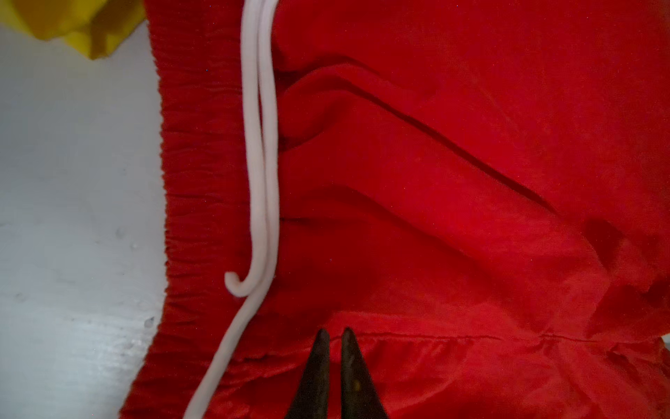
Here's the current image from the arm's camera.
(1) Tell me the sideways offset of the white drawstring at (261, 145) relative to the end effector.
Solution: Left 1.1 inches.
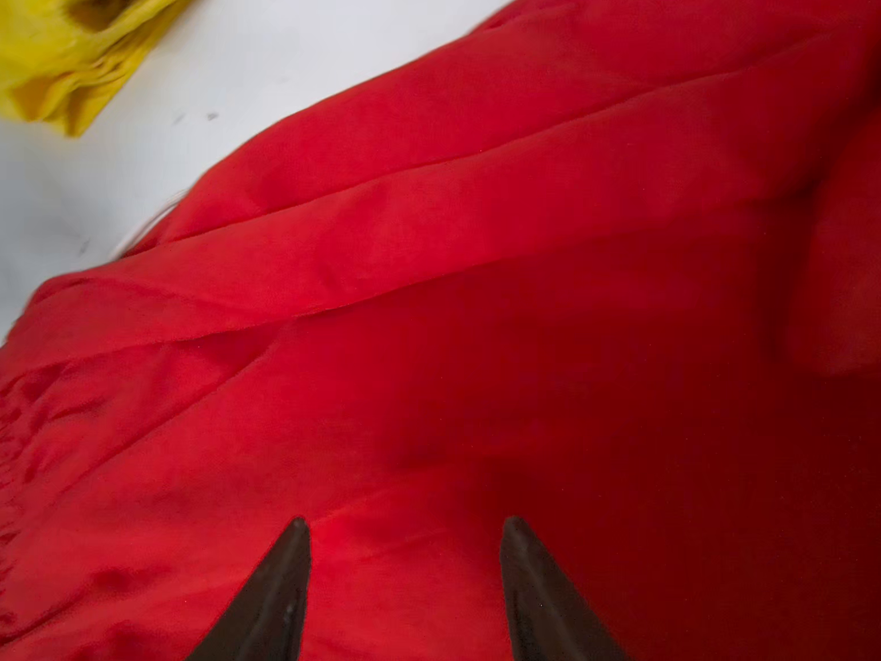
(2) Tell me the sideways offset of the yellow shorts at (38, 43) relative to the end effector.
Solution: Left 9.1 inches.
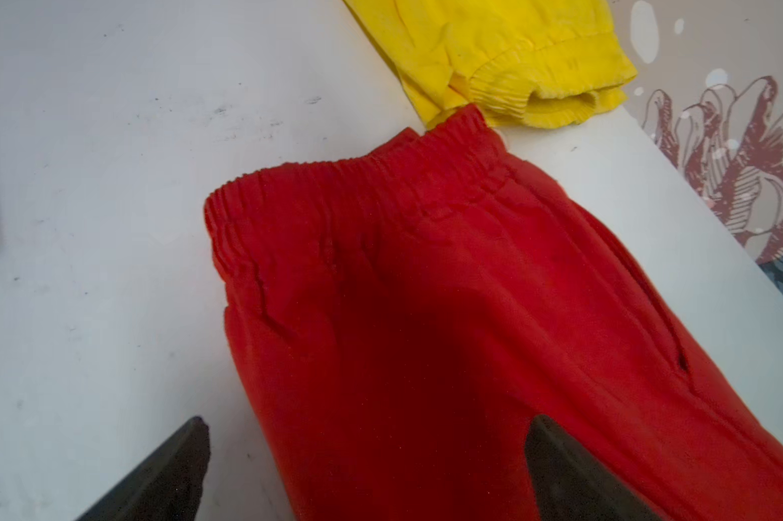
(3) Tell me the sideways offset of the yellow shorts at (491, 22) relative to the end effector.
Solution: Right 3.9 inches.
